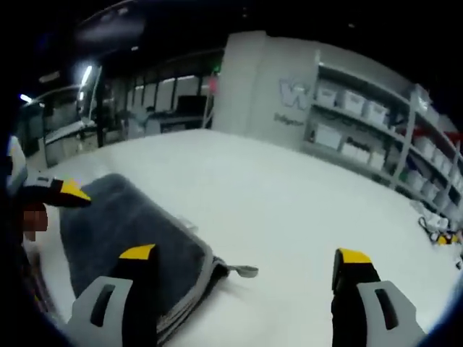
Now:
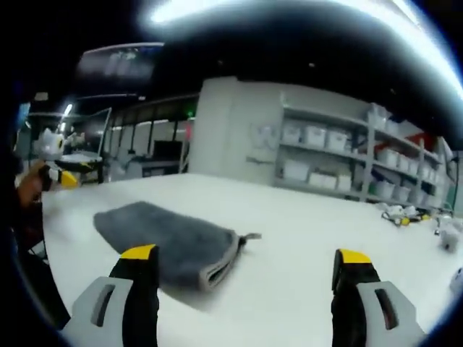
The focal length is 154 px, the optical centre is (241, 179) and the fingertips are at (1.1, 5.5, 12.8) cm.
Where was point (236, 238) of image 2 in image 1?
[211, 263]
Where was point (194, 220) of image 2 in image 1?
[154, 214]
